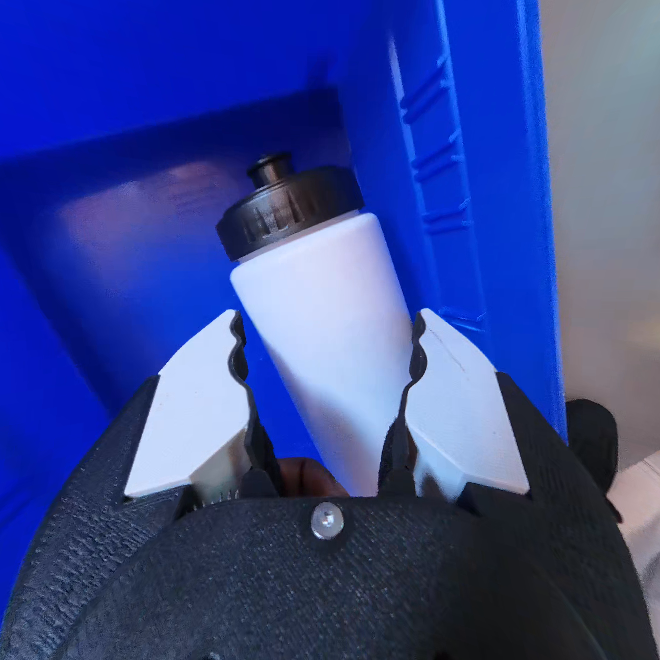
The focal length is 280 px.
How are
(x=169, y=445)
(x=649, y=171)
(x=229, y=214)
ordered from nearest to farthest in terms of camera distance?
(x=169, y=445)
(x=229, y=214)
(x=649, y=171)

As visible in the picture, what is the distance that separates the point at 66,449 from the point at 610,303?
394 millimetres

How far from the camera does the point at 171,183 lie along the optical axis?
0.143 m

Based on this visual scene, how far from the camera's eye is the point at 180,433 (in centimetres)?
6.9

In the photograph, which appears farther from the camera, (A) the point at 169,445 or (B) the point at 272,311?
(B) the point at 272,311

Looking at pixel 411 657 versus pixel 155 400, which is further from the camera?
pixel 155 400

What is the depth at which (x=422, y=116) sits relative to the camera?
0.110 metres

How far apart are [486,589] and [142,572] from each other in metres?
0.053

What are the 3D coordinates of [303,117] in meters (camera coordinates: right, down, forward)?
(-0.015, -0.117, 0.152)

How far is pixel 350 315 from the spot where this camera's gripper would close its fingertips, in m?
0.041

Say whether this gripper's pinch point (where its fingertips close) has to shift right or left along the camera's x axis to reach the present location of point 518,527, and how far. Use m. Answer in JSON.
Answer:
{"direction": "right", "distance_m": 0.036}

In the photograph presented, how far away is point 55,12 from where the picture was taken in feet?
0.266

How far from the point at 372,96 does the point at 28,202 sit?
0.555 feet

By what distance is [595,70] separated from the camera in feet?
0.625

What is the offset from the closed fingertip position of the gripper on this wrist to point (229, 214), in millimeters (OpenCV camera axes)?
(-35, -32, -44)

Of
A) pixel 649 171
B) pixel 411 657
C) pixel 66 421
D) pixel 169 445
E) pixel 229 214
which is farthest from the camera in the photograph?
pixel 649 171

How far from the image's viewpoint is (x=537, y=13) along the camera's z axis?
0.235 feet

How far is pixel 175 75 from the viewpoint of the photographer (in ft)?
0.374

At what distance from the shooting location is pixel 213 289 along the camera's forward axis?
159mm

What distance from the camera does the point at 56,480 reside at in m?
0.120

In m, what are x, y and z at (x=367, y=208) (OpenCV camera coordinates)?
(0.023, -0.073, 0.167)

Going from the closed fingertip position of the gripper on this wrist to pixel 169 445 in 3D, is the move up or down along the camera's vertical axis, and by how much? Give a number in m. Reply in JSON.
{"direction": "down", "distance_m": 0.037}

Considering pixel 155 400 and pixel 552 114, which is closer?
pixel 155 400

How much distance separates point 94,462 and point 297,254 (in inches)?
3.05

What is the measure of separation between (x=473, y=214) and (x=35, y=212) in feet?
0.647

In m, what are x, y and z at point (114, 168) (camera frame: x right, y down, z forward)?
(-0.106, -0.079, 0.136)

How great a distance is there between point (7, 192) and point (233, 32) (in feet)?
0.410
